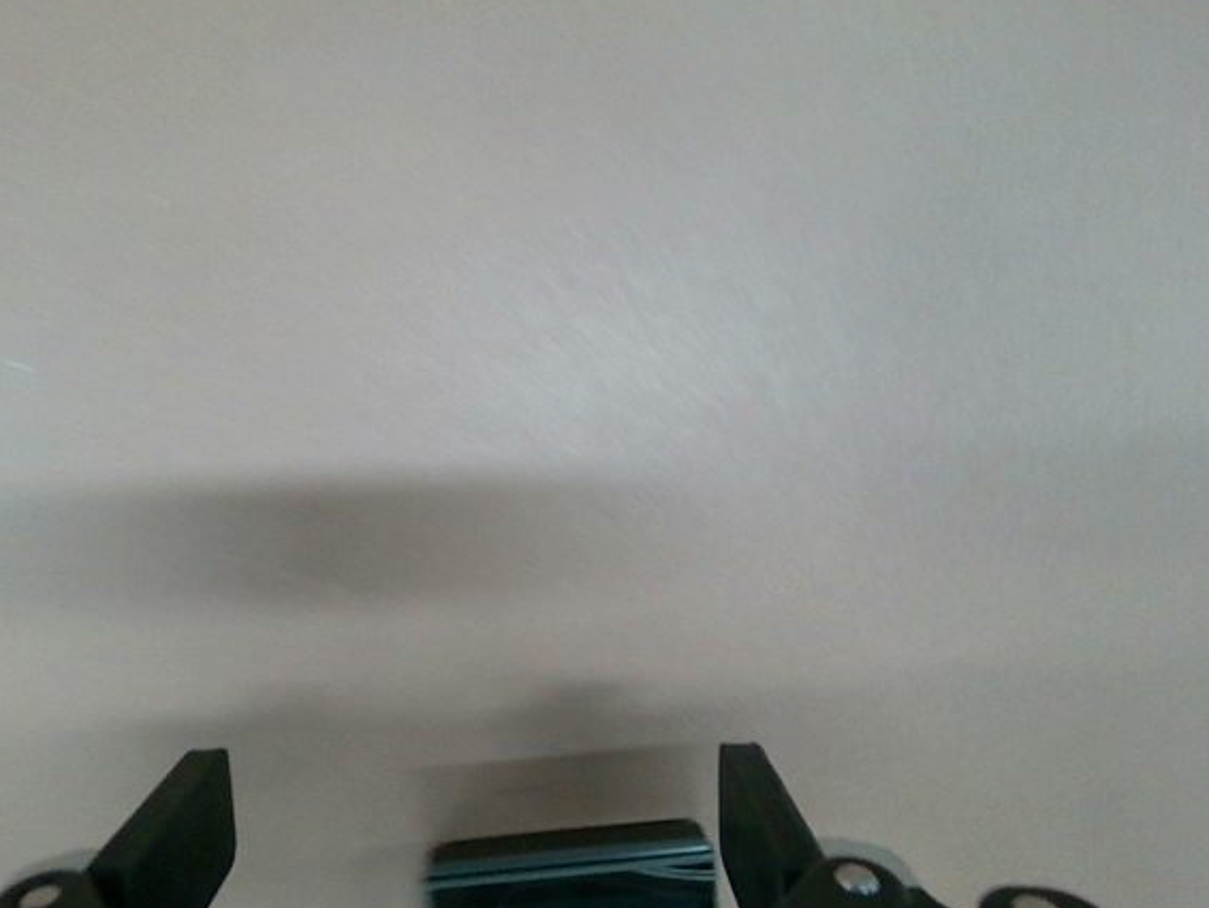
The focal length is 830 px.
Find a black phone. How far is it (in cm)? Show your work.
Location: (573, 898)
Edges: (426, 894), (714, 894)
Apparent size = 714 - 426 = 288 px
True size ~ 6.6 cm
Depth = focal length * true size / apparent size = 830 * 6.6 / 288 = 19.0 cm
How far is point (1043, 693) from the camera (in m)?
0.204
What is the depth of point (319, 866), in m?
0.200
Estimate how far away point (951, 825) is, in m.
0.204
